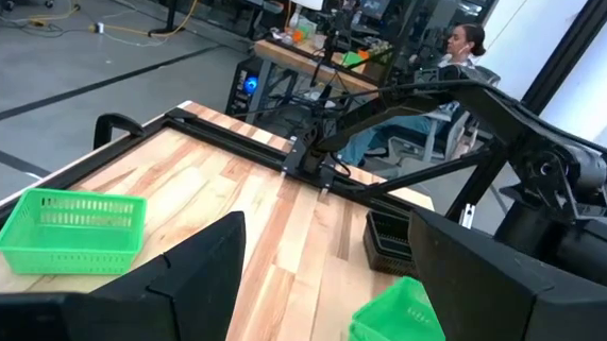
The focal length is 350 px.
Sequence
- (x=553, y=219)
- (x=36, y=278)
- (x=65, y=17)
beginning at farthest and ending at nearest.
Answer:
1. (x=65, y=17)
2. (x=36, y=278)
3. (x=553, y=219)

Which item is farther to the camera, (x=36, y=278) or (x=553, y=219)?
(x=36, y=278)

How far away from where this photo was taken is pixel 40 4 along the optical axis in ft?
12.286

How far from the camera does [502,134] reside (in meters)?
0.423

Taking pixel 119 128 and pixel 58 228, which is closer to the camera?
pixel 58 228

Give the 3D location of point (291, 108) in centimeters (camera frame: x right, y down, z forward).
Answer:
(-11.7, -60.6, 337.5)

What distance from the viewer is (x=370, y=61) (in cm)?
223.5

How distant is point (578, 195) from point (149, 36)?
15.776ft

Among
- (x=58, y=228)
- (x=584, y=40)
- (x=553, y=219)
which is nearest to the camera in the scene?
(x=553, y=219)

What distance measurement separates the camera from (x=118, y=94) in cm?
273.9

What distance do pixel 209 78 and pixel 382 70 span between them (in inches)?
87.20

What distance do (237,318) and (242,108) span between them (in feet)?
8.875

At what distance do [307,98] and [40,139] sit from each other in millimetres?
2253

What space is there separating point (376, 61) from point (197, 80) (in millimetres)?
2105

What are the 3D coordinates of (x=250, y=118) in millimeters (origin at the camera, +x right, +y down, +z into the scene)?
(-439, -430, 2827)

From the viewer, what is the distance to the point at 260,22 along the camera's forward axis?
16.588 ft

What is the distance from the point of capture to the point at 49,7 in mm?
3737

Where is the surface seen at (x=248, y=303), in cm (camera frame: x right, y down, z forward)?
(-8.0, 19.2, 49.9)

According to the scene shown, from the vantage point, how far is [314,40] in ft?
8.096

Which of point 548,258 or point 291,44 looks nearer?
point 548,258

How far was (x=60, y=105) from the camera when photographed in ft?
7.599

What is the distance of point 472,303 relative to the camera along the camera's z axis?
75mm

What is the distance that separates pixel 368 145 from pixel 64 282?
2314 mm
